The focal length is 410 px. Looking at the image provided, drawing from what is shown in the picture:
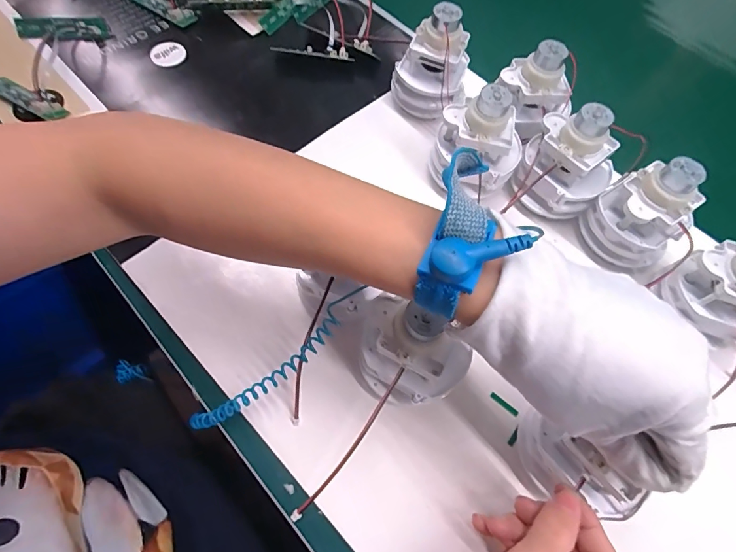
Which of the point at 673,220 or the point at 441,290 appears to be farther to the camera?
the point at 673,220

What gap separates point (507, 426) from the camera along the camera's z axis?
0.278 metres

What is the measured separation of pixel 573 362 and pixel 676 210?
20.7 centimetres

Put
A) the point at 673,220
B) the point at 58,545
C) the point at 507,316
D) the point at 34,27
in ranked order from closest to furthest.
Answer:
1. the point at 507,316
2. the point at 58,545
3. the point at 673,220
4. the point at 34,27

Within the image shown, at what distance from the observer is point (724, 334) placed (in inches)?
11.39

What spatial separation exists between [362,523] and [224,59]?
0.435 m

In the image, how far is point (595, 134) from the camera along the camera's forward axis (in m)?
0.294

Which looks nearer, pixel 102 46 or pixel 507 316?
pixel 507 316

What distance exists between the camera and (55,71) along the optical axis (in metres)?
0.389

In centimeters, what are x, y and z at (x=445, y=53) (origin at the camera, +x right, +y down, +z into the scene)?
(6.6, -18.7, 34.1)

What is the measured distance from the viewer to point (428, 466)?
0.862ft

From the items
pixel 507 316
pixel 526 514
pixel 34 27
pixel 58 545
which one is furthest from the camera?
pixel 34 27

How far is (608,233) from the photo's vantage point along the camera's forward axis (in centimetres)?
31.8

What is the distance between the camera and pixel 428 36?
34.7 cm

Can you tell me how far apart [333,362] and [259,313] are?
0.072 m

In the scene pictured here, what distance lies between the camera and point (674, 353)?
154 mm

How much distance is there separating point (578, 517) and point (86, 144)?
0.944 ft

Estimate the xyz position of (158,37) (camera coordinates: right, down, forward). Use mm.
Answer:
(-215, -245, 416)

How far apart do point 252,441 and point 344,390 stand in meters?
0.068

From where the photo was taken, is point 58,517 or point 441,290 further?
point 58,517

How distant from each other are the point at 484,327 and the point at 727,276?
0.727 ft

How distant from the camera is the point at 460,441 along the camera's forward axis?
27.0 cm

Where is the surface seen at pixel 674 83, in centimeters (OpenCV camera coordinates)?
(123.8, -77.7, 163.3)
